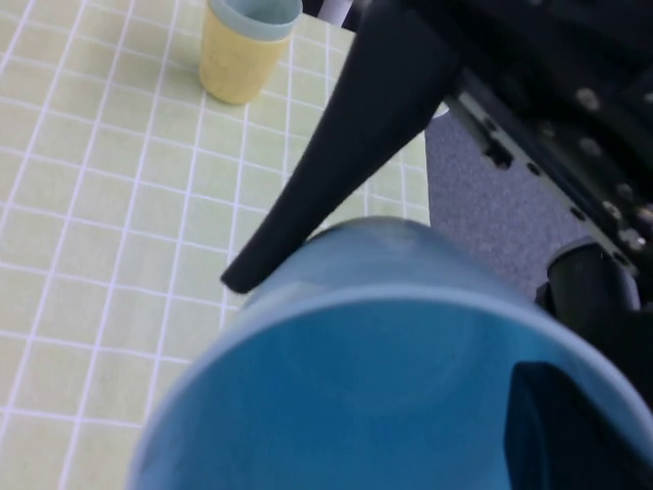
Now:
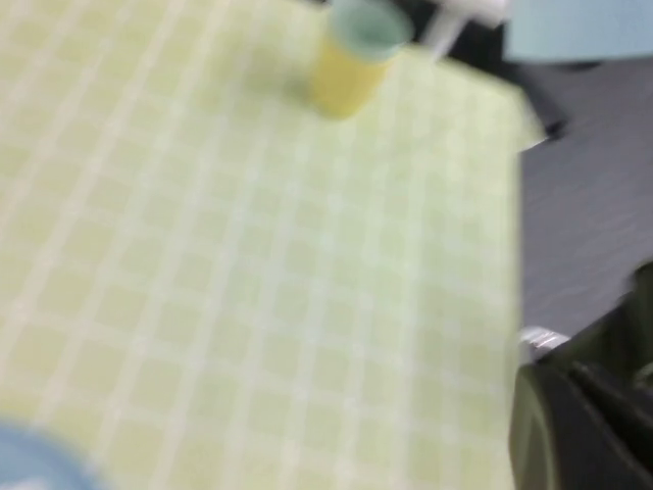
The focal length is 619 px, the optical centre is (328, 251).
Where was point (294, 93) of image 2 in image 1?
[184, 80]
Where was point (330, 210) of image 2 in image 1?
[239, 210]
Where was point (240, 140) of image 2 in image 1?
[128, 141]
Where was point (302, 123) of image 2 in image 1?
[198, 113]
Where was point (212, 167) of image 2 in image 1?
[99, 177]
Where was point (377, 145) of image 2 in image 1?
[283, 129]
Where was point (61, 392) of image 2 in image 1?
out of view
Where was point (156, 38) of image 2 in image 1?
[16, 32]
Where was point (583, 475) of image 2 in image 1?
on the gripper
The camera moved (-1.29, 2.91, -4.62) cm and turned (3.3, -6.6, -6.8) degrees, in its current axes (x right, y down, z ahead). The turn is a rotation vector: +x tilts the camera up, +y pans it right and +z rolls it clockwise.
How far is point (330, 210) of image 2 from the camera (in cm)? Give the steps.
Same point in image 1: (239, 210)
Lens distortion: small
Corrected for the turn = (239, 210) rotated by (-3.3, 6.6, 6.8) degrees = (314, 240)
Shift in y = 240 − 210 = 30 px
Pixels from centre = 240 − 251 = -11 px
Depth = (focal length × move down − pixels from centre × move ahead) / shift = (619 × 2.91 − (-11) × (-4.62)) / 30 = (1801.29 − 50.82) / 30 = 1750.47 / 30 = 58.3 cm
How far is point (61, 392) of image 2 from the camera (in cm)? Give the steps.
Same point in image 1: out of view, so can't triangulate
Depth by eye ≈ 41.6 cm
